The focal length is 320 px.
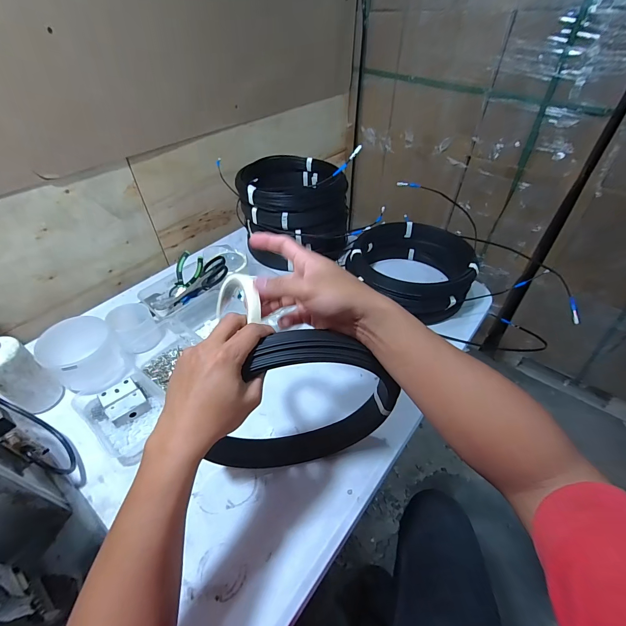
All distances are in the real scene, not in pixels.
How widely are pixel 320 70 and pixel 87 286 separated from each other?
39.97 inches

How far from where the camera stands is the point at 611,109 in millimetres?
912

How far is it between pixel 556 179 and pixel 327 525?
121.7 cm

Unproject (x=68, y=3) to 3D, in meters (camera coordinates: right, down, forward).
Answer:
(-0.481, -0.600, 0.662)

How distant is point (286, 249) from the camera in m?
0.364

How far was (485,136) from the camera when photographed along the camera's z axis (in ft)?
3.709

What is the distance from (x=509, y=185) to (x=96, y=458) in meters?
1.396

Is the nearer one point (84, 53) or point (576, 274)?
point (84, 53)

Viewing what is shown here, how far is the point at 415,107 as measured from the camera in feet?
4.013

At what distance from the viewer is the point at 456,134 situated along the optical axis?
1184 millimetres

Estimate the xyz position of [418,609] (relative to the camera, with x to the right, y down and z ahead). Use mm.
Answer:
(178, 506, 505)

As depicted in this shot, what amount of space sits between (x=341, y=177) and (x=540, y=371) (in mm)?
1253

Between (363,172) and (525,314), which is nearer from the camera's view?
(525,314)

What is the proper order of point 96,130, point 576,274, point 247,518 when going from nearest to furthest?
point 247,518 → point 96,130 → point 576,274

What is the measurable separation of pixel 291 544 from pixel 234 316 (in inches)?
12.81

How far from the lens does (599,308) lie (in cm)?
114.9

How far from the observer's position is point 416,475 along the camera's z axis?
45.09 inches

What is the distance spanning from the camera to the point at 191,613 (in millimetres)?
357

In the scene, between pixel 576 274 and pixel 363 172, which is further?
pixel 363 172

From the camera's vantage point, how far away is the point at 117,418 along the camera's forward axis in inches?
20.93

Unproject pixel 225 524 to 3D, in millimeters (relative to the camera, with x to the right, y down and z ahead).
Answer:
(-126, 305, 430)

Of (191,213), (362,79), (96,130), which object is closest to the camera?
(96,130)

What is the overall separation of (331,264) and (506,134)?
110.1 centimetres
